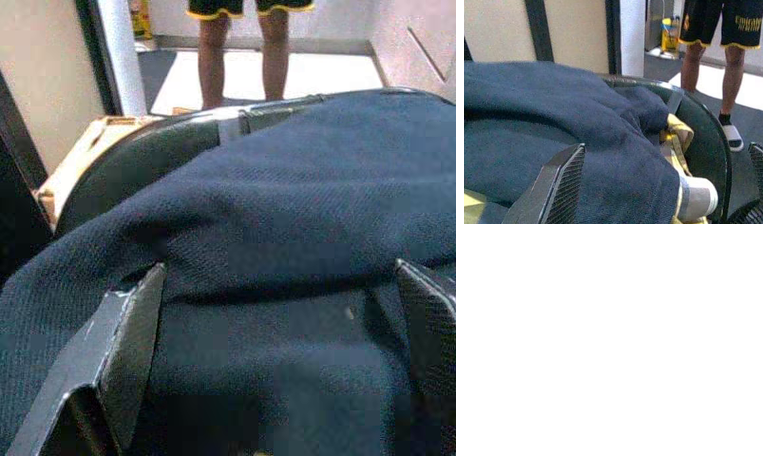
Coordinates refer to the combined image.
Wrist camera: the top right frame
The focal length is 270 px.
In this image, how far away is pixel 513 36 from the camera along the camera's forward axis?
2.732ft

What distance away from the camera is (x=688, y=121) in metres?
0.402

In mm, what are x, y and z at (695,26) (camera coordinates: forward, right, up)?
(1148, 353, 367)

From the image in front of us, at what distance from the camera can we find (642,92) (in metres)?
0.333

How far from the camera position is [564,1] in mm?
915

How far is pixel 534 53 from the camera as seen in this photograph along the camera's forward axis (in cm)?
89.8

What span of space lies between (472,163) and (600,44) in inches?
37.04

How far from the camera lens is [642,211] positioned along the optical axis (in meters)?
0.181

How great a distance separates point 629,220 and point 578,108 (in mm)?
89

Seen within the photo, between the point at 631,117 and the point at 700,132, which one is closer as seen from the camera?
the point at 631,117

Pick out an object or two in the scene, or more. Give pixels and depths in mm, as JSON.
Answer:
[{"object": "navy garment", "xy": [618, 160], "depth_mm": 197}]

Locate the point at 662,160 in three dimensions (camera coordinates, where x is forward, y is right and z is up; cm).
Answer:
(21.9, 4.0, -4.0)

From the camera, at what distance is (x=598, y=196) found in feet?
0.573

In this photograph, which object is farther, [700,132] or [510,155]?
[700,132]

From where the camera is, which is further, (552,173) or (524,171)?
(524,171)

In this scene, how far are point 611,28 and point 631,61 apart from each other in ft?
0.660

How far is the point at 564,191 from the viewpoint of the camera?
0.284 feet

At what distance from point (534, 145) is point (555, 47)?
794mm
